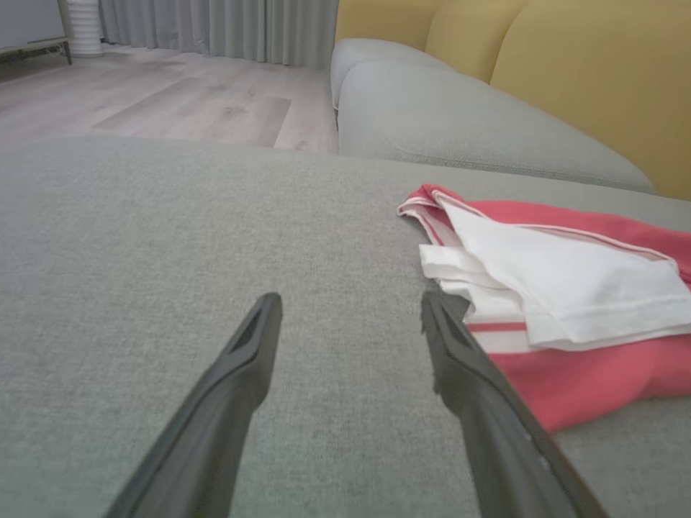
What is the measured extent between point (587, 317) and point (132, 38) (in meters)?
3.971

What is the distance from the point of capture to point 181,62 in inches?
105.47

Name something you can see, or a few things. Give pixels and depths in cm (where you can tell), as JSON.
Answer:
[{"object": "white sleeve", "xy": [566, 288]}, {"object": "yellow backrest", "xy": [646, 78], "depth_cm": 75.0}]

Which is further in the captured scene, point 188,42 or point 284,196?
point 188,42

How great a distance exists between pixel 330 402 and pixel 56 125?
5.753 feet

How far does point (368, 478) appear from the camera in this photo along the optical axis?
126 millimetres

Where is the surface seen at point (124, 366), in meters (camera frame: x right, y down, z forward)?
(-0.096, 0.047, 0.150)

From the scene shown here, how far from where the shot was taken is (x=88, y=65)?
89.35 inches

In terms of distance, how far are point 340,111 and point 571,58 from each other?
29.70 inches

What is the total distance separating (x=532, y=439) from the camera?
6.4cm

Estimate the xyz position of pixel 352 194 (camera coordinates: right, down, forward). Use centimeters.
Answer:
(0.6, -5.4, 30.0)

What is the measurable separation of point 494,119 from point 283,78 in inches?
92.79

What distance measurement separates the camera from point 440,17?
7.126ft

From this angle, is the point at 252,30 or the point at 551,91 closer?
the point at 551,91

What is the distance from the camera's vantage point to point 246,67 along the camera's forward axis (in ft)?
9.399

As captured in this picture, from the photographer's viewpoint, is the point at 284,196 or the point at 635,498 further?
the point at 284,196

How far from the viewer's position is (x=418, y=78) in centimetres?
103.6

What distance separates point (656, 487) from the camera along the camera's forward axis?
0.131 m
